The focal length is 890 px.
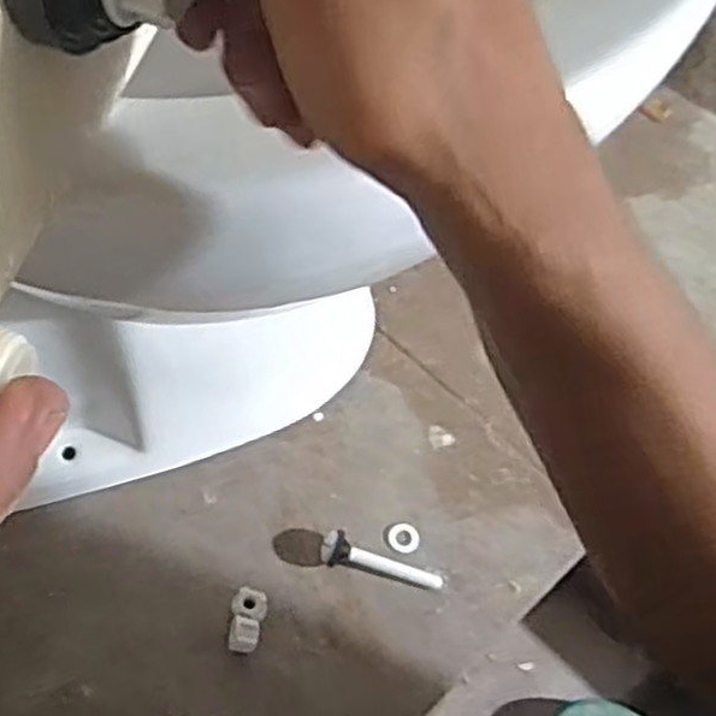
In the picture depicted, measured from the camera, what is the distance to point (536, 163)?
211 millimetres

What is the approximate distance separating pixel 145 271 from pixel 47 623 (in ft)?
1.093

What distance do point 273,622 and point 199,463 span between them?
12.6cm

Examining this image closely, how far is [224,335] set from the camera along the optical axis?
24.71 inches

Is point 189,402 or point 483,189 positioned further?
point 189,402

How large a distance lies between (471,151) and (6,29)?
106mm

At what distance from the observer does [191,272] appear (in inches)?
13.54

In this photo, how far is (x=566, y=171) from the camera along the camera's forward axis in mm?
215

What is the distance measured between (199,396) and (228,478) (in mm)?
63

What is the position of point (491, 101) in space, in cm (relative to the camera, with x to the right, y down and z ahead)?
(2.6, -5.3, 20.5)

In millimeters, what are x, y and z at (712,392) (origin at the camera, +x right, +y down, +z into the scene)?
(92, 11, 261)

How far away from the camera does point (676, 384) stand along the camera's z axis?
0.819ft

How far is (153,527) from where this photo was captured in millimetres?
598

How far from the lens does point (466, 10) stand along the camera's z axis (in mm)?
200

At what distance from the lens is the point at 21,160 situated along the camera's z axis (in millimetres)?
227

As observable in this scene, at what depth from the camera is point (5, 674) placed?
540 mm

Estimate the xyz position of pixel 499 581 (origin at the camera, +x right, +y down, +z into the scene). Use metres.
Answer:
(0.091, 0.154, 0.618)

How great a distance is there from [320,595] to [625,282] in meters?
0.416

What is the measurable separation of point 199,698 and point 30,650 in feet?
0.388
